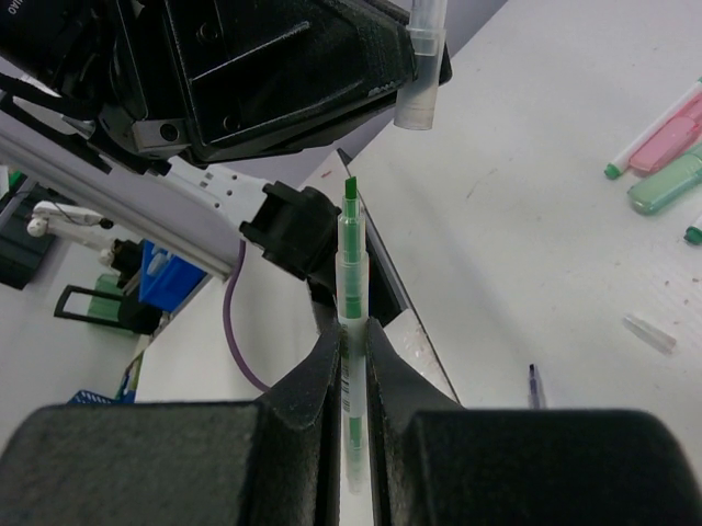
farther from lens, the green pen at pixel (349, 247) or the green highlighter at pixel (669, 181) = The green highlighter
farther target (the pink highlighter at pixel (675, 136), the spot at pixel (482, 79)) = The spot at pixel (482, 79)
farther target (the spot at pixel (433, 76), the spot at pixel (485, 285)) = The spot at pixel (485, 285)
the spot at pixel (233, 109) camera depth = 5.6 in
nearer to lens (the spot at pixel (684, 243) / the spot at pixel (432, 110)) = The spot at pixel (432, 110)
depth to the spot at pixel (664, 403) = 10.2 in
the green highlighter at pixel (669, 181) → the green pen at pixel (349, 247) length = 11.7 in
